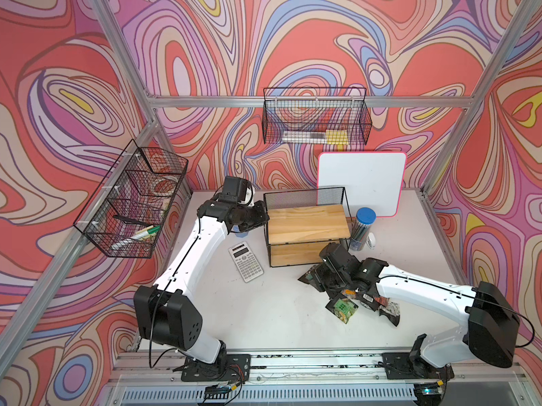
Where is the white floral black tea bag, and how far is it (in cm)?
(392, 311), 84.9 cm
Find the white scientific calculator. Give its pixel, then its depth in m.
(248, 266), 0.950 m
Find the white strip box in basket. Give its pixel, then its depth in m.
(291, 136), 0.829 m
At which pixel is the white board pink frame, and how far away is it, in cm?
(374, 180), 99.2 cm
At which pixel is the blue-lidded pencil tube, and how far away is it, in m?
(365, 217), 0.870 m
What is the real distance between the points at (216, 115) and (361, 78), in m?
0.556
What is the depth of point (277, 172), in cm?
118.7
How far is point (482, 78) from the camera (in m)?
0.853
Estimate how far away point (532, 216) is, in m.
0.701
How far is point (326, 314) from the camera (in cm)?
85.4
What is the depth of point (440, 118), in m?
0.984
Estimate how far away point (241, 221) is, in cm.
66.8
